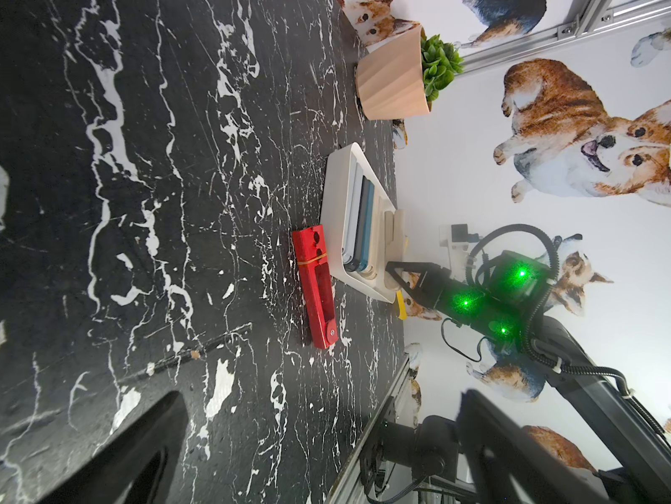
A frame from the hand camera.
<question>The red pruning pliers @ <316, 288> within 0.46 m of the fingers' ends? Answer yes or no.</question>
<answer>Yes.</answer>
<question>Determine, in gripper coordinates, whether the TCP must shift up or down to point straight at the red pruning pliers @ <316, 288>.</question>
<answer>Down.</answer>
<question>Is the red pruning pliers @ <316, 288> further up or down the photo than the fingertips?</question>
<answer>Up.</answer>
